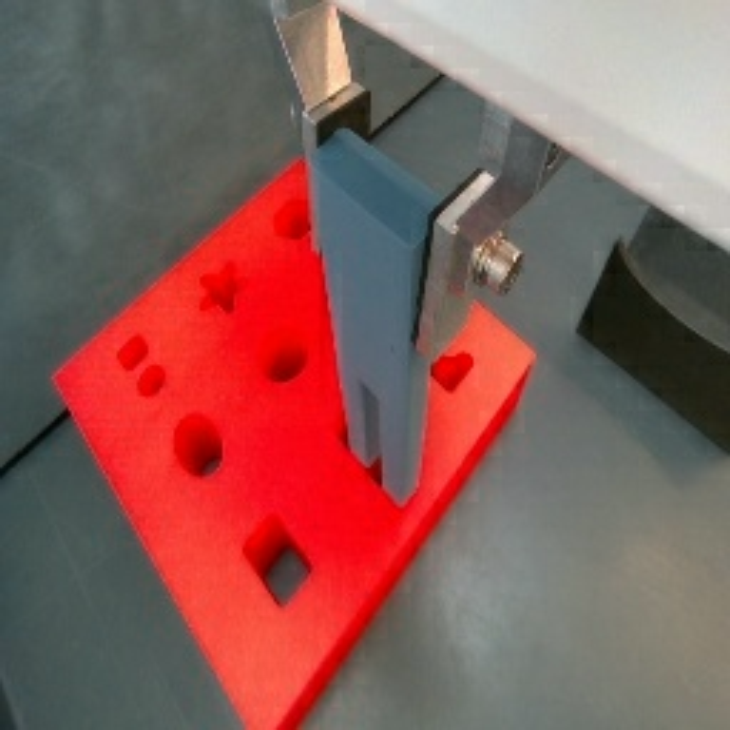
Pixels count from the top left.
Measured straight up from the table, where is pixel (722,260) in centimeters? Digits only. 2.7
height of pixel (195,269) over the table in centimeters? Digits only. 4.8
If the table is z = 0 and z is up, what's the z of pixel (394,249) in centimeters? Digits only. 20.3
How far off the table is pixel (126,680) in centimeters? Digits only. 0.0
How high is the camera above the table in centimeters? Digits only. 28.9
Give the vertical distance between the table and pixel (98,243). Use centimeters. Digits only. 5.4
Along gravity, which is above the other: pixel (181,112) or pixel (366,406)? pixel (366,406)
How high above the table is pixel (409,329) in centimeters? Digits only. 18.2
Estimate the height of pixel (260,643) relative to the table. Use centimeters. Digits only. 4.9
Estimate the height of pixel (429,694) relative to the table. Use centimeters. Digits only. 0.0
